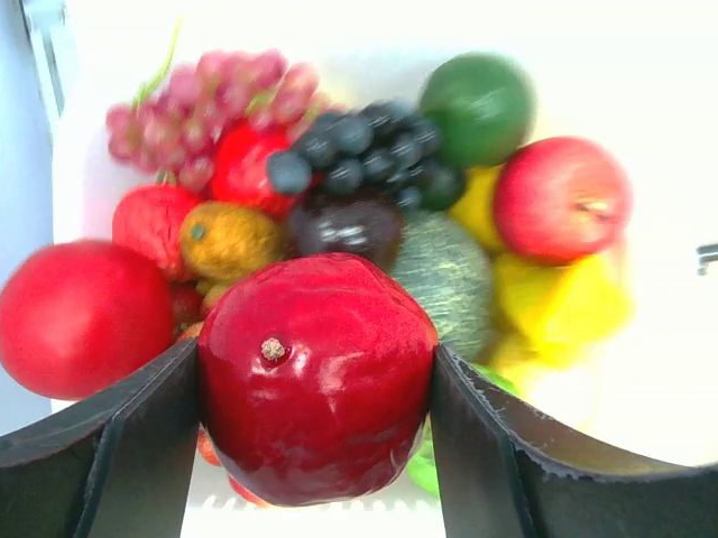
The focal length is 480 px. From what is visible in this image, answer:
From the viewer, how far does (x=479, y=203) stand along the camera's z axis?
334 mm

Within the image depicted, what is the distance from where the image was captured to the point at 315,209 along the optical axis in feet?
0.770

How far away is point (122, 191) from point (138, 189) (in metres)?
0.017

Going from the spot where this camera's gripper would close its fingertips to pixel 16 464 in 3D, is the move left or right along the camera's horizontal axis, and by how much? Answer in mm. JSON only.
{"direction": "left", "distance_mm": 29}

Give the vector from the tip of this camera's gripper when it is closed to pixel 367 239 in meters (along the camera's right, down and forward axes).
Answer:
(0.017, -0.040, 0.093)

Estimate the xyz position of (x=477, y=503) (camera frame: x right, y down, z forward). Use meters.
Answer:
(0.023, 0.045, 0.093)

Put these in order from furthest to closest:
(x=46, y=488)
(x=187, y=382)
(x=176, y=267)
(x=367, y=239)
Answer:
(x=176, y=267)
(x=367, y=239)
(x=187, y=382)
(x=46, y=488)

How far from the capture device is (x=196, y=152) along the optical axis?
10.79 inches

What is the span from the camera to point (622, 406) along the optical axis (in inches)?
15.45

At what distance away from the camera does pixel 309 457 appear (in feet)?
0.380

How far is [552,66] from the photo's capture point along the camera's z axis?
1.343 ft

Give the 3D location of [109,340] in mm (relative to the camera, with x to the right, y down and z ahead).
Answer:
(-113, 32, 213)

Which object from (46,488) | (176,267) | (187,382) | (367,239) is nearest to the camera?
(46,488)

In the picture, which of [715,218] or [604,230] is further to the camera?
[715,218]

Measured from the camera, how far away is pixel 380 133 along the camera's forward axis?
0.237 m

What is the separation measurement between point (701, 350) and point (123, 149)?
452 mm

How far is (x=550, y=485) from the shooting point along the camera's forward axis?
6.1 cm

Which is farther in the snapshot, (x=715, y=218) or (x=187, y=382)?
(x=715, y=218)

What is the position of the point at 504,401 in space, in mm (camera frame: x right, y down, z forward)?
(29, 27, 97)

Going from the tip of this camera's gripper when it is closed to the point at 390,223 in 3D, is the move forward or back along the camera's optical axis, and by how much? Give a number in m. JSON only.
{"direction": "forward", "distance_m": 0.102}

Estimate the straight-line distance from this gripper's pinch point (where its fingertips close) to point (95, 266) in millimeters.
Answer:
133

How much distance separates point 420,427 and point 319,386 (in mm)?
36

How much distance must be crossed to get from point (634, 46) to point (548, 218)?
243 millimetres

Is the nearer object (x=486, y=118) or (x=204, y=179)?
(x=486, y=118)

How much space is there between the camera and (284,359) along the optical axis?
4.52 inches

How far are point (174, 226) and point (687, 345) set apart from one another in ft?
1.310

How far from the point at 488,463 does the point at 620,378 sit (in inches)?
14.38
